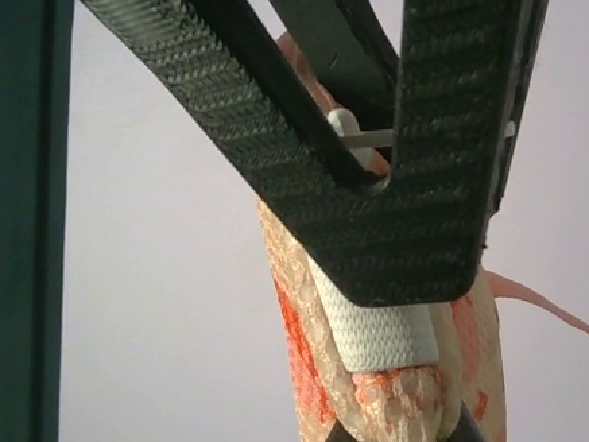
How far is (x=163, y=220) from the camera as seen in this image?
68.7 cm

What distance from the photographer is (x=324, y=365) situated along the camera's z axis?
7.7 centimetres

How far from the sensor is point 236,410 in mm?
639

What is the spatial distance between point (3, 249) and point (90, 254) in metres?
1.296

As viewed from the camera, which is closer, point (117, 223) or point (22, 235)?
point (117, 223)

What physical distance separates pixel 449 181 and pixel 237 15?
0.091 ft

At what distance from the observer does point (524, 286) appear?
1.797 ft

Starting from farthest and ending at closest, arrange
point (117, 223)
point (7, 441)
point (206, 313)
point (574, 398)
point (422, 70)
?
point (7, 441), point (117, 223), point (206, 313), point (574, 398), point (422, 70)

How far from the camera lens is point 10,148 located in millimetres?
1881

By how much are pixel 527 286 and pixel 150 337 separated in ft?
1.361

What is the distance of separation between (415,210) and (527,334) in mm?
546

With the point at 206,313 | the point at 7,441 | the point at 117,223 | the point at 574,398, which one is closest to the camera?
the point at 574,398

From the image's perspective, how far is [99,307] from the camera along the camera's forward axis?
0.715 m

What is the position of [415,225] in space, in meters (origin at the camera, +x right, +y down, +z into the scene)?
(0.013, 0.001, 0.063)

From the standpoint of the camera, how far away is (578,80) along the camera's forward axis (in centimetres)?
54.2

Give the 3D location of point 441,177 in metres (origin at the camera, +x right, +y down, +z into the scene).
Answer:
(0.016, -0.005, 0.061)

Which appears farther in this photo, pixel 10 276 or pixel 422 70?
pixel 10 276

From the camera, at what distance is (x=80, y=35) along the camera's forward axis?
74.7 cm

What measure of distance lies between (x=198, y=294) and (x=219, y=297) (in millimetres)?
25

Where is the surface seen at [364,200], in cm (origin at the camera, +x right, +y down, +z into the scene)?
(0.8, -0.2, 6.3)

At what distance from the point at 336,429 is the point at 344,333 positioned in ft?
0.045

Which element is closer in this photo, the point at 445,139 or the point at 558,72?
the point at 445,139

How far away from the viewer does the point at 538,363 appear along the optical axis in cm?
54.5
